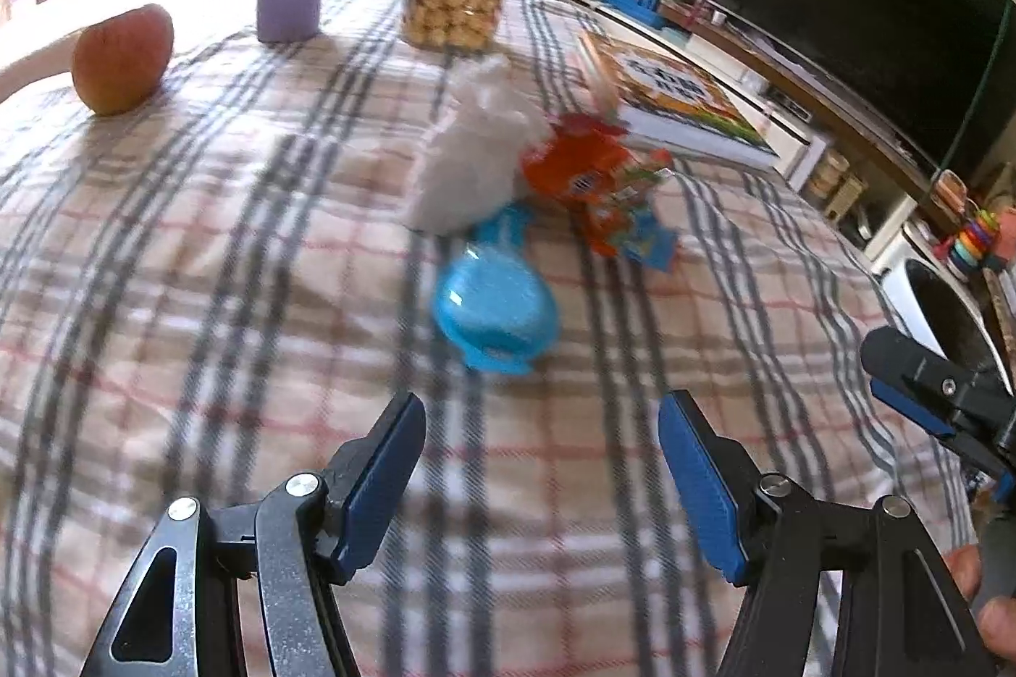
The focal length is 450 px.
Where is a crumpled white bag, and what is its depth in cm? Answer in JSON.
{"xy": [473, 156], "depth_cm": 18.2}
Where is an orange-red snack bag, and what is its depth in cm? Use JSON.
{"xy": [596, 184], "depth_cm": 20.1}
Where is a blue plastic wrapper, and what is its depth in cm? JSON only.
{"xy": [496, 315], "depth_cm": 15.4}
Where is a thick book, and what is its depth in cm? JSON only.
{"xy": [676, 105], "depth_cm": 33.8}
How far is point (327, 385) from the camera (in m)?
0.141
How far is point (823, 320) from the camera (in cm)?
23.6
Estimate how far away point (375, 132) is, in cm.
24.1
